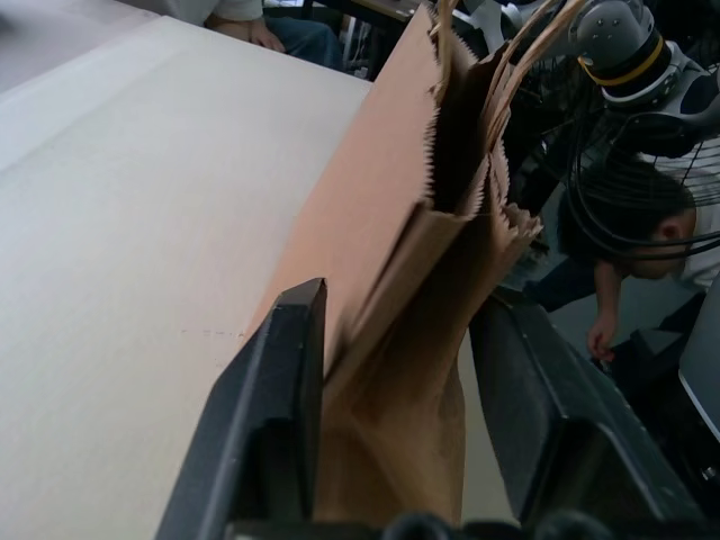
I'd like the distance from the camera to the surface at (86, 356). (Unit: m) 0.182 meters
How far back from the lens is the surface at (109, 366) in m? 0.182 meters
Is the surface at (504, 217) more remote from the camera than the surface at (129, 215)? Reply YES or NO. NO
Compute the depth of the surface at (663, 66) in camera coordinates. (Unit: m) 0.347 meters
